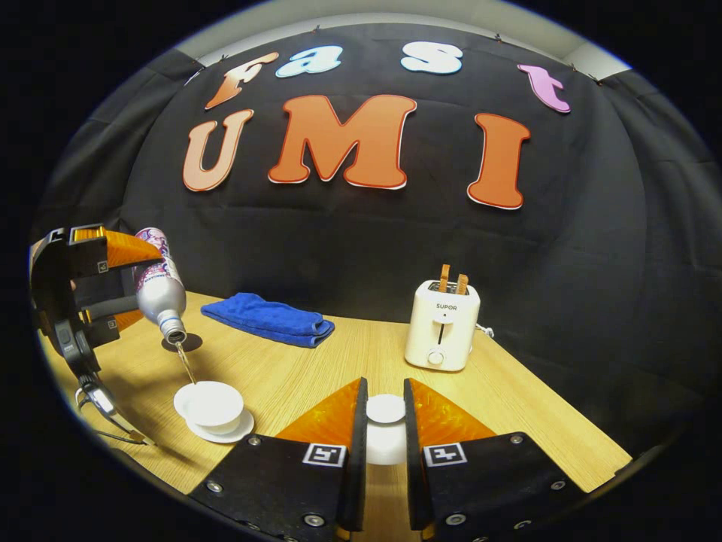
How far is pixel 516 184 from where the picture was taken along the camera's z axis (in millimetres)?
478

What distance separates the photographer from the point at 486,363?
41.4 centimetres

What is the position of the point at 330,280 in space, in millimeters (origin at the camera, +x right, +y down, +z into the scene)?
(-83, 29, 654)

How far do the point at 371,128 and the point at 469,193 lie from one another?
0.313m

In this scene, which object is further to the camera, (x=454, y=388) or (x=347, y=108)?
(x=347, y=108)

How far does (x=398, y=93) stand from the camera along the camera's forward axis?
48.0 cm

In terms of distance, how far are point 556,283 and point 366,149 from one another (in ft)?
2.138

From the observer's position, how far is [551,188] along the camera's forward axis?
1.487 feet

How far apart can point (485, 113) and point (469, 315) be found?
23.13 inches

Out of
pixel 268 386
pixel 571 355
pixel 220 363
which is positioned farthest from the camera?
pixel 571 355

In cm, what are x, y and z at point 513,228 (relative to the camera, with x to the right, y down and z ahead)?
(37.9, -12.5, 51.2)

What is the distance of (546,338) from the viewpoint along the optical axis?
0.536m

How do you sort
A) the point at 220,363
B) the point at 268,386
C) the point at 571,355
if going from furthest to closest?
the point at 571,355
the point at 220,363
the point at 268,386

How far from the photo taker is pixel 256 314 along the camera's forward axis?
589 mm

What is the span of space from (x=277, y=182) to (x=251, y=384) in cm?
55.8

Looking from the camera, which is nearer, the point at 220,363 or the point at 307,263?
the point at 220,363

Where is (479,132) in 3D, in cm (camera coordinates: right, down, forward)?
(29.0, -40.5, 46.7)

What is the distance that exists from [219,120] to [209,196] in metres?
0.322

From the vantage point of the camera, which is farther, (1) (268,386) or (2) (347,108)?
(2) (347,108)

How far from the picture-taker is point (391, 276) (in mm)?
625

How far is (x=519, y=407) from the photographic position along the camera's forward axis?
0.826 ft

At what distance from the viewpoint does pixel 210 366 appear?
35.0 centimetres

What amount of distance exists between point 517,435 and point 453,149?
0.626 meters
